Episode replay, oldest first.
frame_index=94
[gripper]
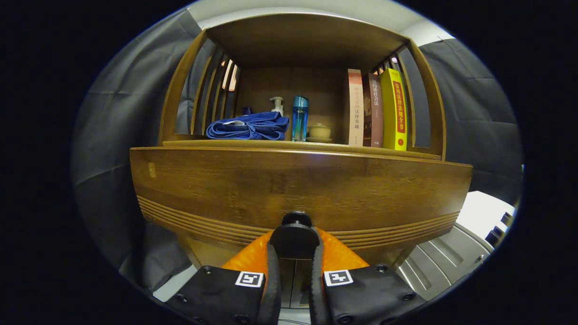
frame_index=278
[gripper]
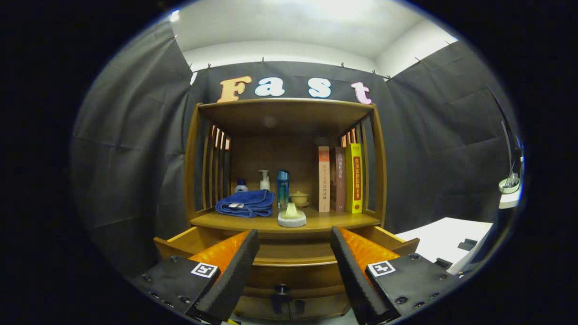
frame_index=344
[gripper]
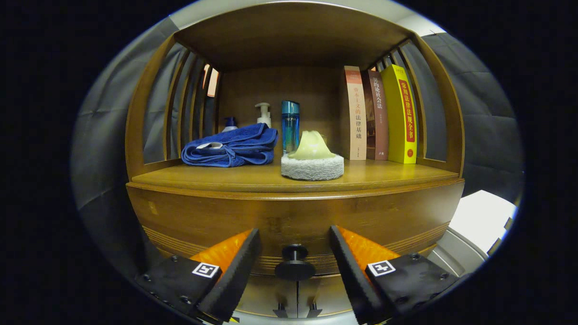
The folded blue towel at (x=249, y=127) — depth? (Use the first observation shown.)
Estimated at 35.4 cm.
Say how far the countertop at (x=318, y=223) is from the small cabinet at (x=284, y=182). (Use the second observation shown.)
Around 33.6 cm, point to point.
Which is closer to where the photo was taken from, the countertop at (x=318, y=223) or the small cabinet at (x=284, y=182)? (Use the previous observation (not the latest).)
The closer one is the countertop.
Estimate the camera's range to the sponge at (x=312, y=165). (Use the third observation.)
Roughly 18.4 cm from the viewpoint.
